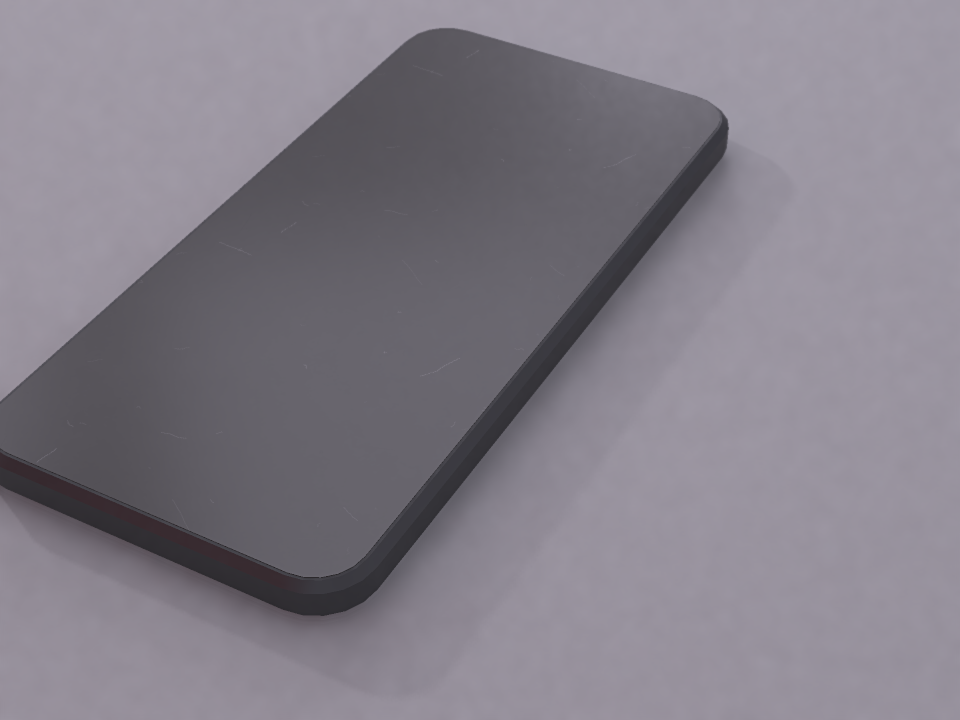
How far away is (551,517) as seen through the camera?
1.000 feet

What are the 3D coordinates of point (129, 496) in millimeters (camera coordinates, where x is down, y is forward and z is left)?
(22, 297, 57)

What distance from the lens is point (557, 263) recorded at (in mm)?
344

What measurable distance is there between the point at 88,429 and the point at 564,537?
8.2cm

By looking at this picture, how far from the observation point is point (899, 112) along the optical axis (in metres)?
0.398

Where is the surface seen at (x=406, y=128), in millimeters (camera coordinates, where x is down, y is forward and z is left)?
(-48, 379, 15)

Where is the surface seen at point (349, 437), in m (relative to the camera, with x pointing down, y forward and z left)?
(0.013, 0.307, 0.022)

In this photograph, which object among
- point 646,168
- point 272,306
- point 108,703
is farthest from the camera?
point 646,168

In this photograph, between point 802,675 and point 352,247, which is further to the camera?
point 352,247

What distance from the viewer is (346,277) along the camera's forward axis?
1.117ft

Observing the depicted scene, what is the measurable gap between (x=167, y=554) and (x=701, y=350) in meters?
0.106

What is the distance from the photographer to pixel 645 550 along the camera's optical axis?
299mm

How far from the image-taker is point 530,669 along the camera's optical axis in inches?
11.02

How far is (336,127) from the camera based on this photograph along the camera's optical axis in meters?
0.379

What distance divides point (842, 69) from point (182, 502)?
195mm

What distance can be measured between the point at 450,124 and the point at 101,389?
0.102 m

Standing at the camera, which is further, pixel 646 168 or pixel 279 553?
pixel 646 168

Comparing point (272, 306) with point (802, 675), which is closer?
point (802, 675)

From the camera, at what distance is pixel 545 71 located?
395 millimetres

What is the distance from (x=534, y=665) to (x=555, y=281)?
0.085 m

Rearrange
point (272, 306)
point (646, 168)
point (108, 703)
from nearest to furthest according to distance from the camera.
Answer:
point (108, 703) < point (272, 306) < point (646, 168)

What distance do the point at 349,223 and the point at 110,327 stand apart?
5.2cm

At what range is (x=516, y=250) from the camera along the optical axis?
347mm
